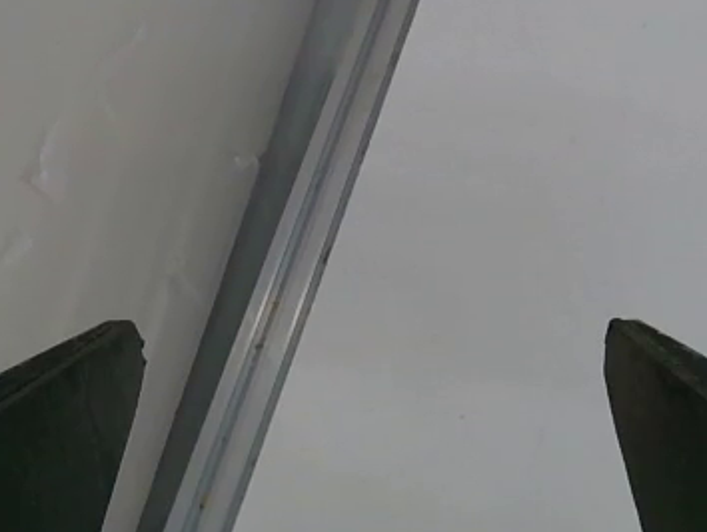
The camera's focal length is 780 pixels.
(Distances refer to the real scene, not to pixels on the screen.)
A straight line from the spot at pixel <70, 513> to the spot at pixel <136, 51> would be 0.288 m long.
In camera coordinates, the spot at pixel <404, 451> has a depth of 0.340 m.
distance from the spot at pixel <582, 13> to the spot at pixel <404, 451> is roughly 0.234 m
